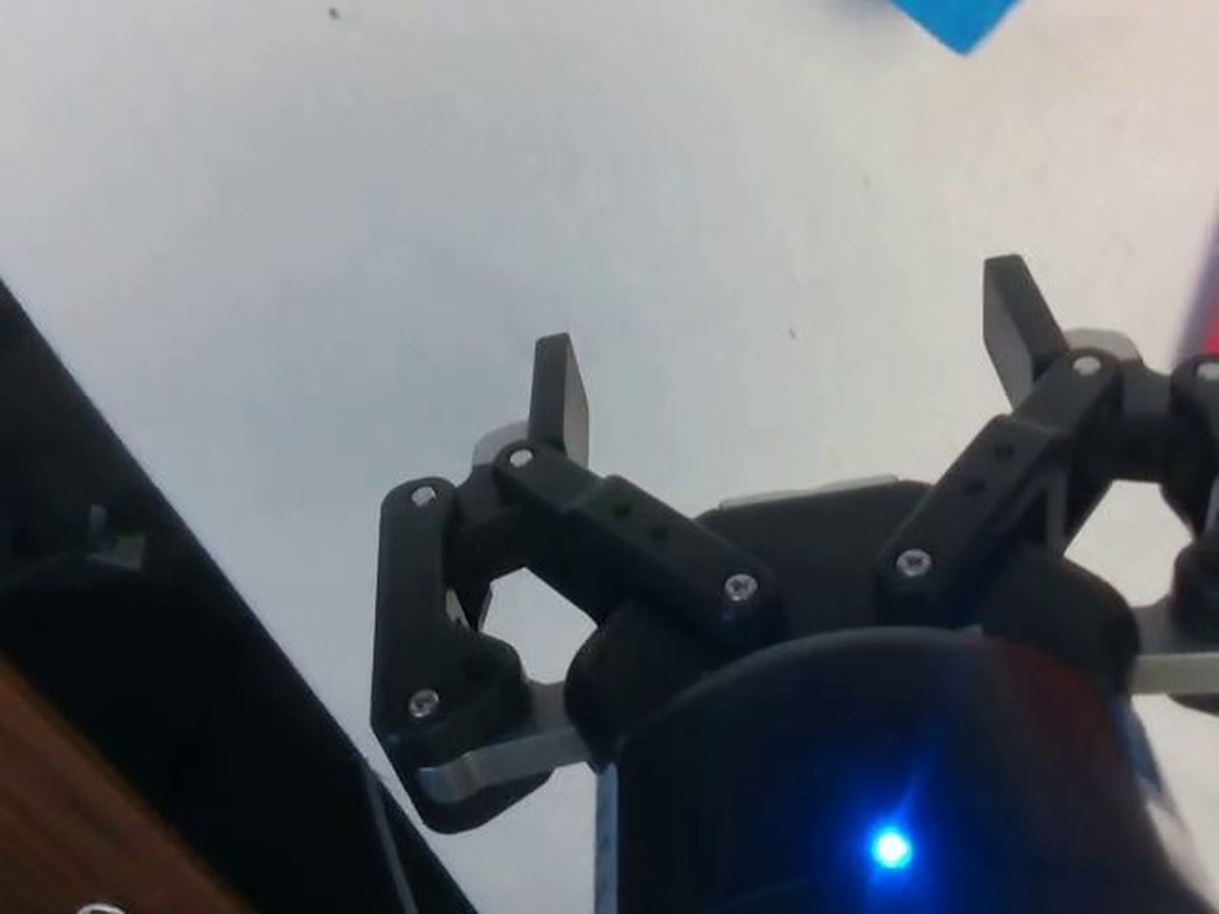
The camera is 37.2 cm above the table.
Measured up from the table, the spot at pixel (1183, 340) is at 0.0 cm.
